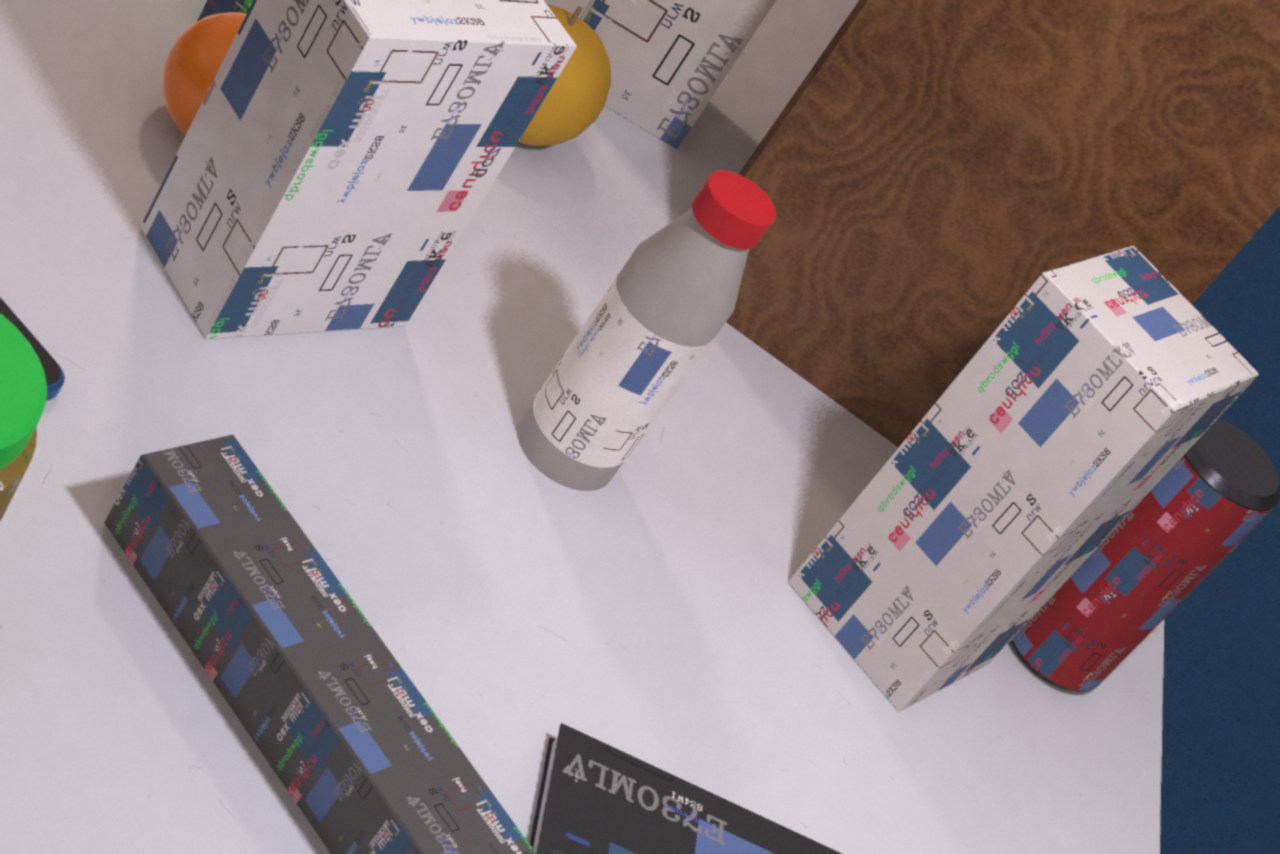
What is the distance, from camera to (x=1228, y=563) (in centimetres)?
281.8

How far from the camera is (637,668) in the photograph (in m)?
0.912

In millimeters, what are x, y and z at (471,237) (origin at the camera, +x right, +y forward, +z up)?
(-76, 1057, 85)

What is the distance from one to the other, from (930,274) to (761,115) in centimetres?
23.9

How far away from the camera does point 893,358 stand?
1091mm

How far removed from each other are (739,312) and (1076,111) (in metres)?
0.192

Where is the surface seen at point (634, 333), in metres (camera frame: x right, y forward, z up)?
(-0.002, 0.918, 0.037)

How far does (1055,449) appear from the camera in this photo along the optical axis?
35.47 inches

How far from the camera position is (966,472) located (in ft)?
3.047

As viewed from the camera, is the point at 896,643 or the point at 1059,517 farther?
the point at 896,643

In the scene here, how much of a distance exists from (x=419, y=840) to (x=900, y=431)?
0.431m

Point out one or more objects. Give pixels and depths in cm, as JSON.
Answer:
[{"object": "can", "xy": [1151, 560], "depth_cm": 98.9}]

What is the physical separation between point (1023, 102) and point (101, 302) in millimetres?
398

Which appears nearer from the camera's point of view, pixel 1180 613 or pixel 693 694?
pixel 693 694

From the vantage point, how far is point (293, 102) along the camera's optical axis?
2.835ft

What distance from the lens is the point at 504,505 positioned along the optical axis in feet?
3.084

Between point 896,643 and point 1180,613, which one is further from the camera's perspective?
point 1180,613

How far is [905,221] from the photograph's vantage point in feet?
3.463
